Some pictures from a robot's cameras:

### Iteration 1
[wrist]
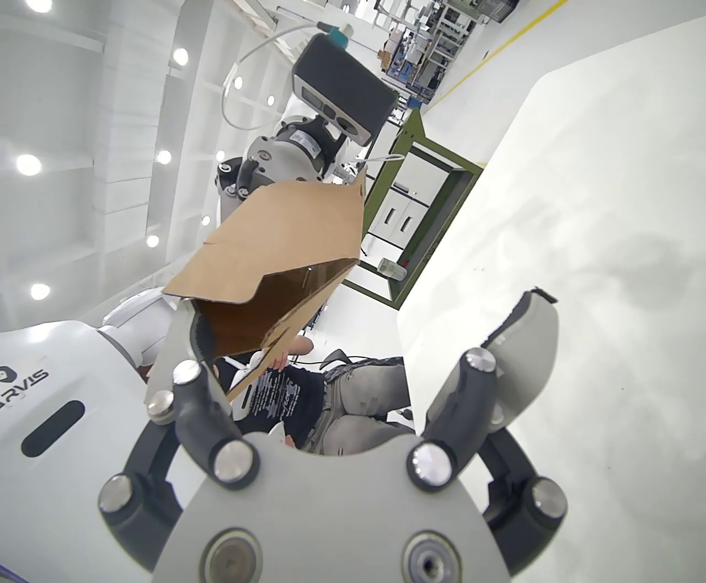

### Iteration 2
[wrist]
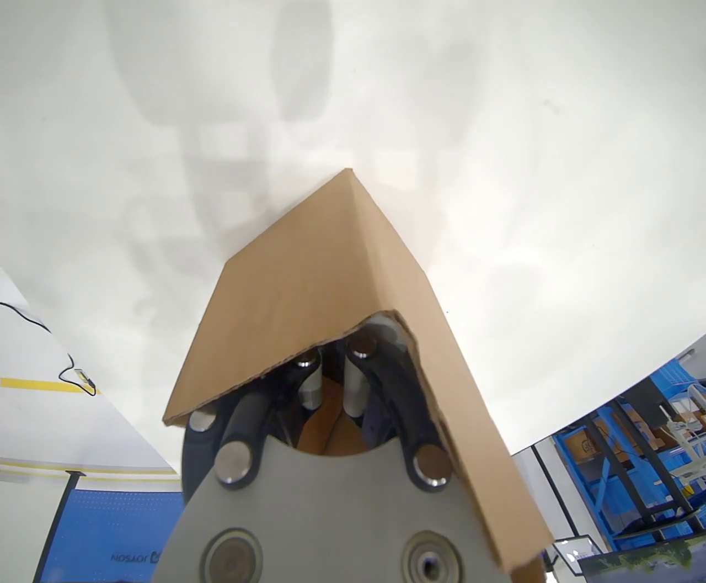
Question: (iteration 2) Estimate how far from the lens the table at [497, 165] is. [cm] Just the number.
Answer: 11

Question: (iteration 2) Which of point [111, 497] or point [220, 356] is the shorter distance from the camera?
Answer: point [220, 356]

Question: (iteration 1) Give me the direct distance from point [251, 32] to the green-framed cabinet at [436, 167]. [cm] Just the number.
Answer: 578

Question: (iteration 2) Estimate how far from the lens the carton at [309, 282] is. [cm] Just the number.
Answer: 8

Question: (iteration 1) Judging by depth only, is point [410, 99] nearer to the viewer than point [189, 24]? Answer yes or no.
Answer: no

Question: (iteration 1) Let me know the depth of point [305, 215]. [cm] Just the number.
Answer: 17

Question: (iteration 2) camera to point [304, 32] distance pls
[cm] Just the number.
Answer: 8

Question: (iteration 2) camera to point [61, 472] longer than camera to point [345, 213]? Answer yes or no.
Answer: yes

